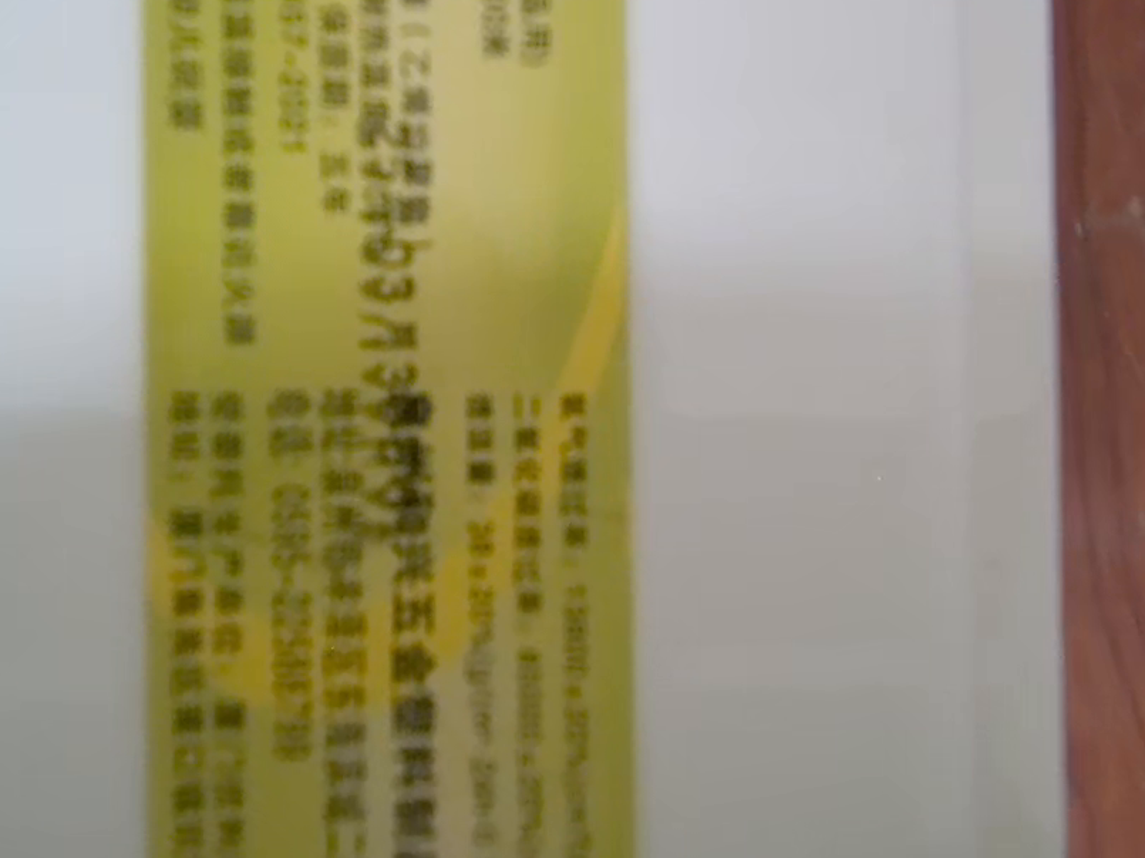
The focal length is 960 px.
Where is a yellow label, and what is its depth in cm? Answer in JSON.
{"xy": [389, 350], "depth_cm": 6.3}
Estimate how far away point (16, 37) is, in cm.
6.1
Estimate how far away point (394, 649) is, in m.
0.06
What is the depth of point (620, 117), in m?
0.06
